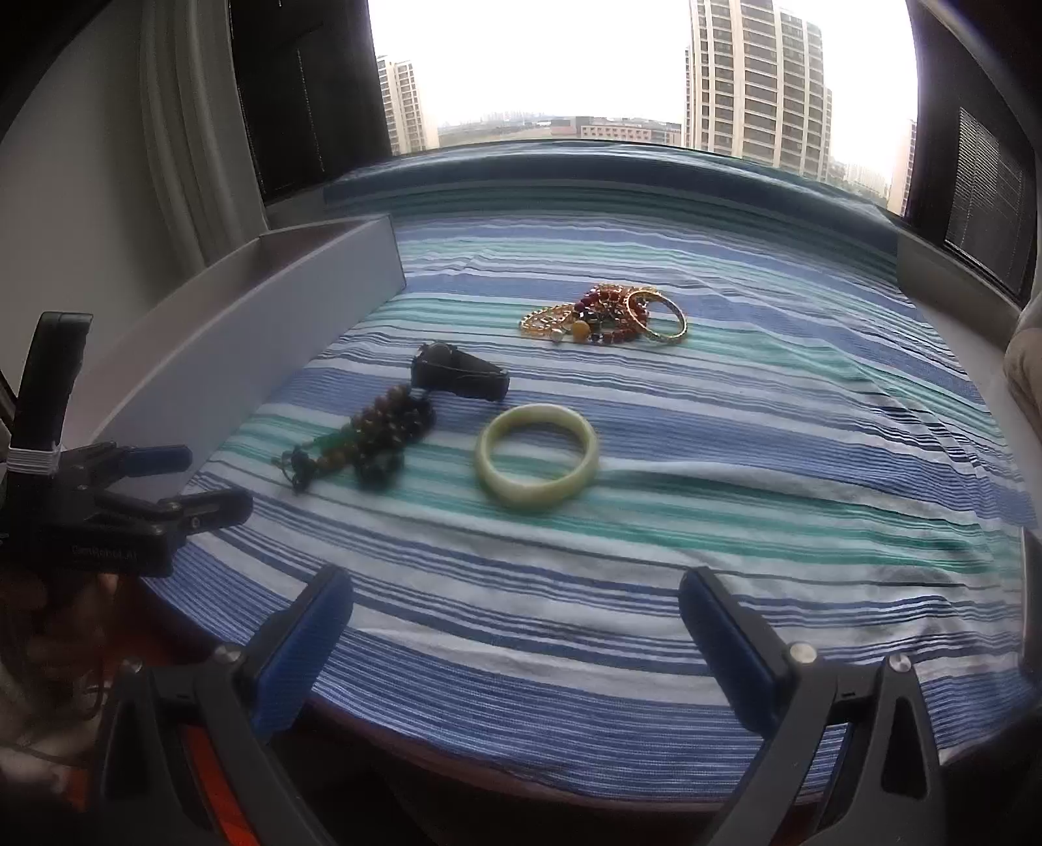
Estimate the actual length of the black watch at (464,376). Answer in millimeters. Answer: 71 mm
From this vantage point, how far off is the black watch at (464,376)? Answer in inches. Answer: 10.7 in
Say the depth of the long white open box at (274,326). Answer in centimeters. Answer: 30.9 cm
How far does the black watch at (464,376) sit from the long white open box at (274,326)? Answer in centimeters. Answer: 20.1 cm
